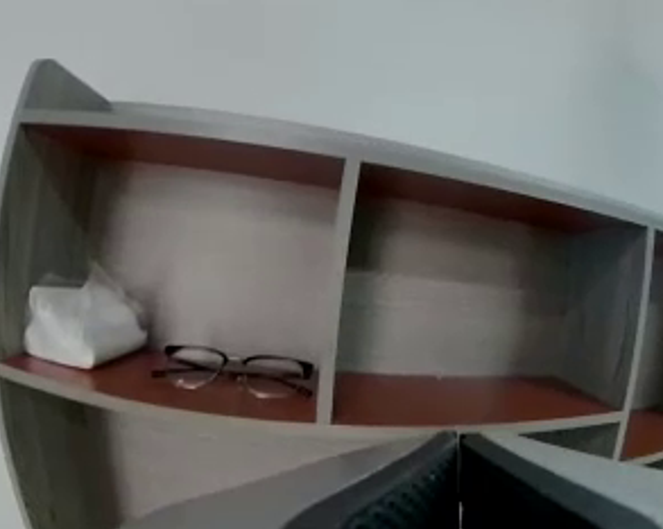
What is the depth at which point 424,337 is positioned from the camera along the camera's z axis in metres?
0.382

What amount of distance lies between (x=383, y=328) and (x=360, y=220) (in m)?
0.125

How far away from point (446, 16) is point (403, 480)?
19.35 inches

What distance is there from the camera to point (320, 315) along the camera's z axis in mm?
382

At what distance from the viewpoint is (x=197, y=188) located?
0.385m

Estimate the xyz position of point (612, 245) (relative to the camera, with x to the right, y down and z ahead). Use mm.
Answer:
(311, -24, 296)

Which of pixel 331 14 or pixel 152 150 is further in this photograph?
pixel 331 14

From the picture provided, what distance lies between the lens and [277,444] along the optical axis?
1.272 feet

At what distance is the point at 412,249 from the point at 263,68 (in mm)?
270

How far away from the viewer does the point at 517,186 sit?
0.813 feet

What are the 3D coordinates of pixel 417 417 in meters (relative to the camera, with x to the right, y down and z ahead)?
(0.068, 0.132, 0.272)

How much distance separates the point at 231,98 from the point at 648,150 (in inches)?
23.42

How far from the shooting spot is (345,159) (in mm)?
256

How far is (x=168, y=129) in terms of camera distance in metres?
0.257

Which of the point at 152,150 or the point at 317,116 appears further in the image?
the point at 317,116

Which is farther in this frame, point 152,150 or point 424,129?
point 424,129

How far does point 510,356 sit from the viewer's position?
379 millimetres

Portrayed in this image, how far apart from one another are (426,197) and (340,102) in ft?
0.488

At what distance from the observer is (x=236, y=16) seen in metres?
0.376

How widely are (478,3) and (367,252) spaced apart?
37.1 cm

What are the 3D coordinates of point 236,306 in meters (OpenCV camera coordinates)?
(-0.104, 0.045, 0.386)
